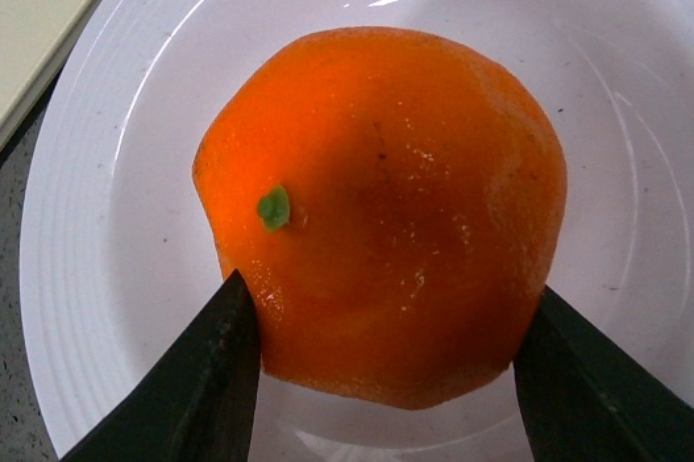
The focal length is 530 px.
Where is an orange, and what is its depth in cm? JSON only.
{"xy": [404, 159], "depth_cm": 7.7}
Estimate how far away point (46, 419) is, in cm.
14.6
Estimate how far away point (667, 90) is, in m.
0.120
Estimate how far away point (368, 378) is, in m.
0.079
